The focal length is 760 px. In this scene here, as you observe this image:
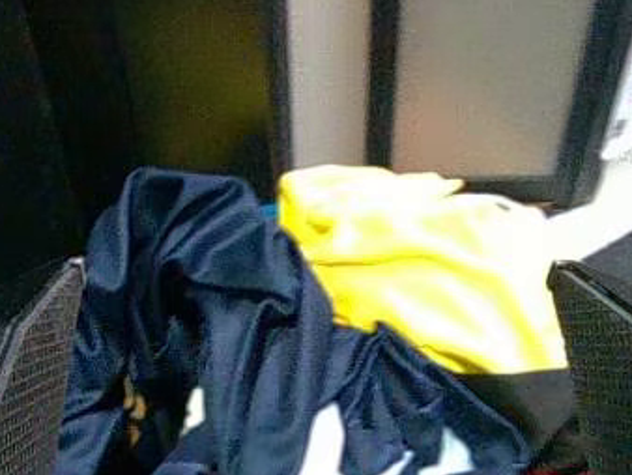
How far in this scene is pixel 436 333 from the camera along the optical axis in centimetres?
38.0

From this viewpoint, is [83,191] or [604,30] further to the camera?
[604,30]

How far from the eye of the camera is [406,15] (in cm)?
102.4

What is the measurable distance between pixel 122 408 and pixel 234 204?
0.128 meters

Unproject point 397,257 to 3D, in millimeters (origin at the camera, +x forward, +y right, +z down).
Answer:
(407, 42, 10)

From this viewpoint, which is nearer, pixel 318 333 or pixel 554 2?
pixel 318 333

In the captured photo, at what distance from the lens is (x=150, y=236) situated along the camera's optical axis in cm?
40.9

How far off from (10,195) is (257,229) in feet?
0.478

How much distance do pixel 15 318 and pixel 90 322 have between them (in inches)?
13.18

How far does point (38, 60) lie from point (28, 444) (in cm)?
34.0

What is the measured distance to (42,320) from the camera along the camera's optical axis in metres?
0.089

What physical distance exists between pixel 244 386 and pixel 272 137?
203mm

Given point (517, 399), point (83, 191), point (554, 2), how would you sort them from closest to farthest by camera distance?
1. point (517, 399)
2. point (83, 191)
3. point (554, 2)

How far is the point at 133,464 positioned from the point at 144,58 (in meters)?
0.225

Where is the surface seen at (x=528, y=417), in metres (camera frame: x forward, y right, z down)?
(0.349, 0.092, 0.078)

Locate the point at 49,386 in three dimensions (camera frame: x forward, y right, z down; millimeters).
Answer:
(92, -33, 18)

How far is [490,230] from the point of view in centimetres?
41.1

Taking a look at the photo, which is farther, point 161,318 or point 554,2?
point 554,2

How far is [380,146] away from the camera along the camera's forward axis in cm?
117.2

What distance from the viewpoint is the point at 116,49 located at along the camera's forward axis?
0.406m

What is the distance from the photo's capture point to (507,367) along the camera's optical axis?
1.193 ft

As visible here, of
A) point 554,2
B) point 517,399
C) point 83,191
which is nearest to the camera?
point 517,399

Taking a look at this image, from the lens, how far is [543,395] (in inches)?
13.84
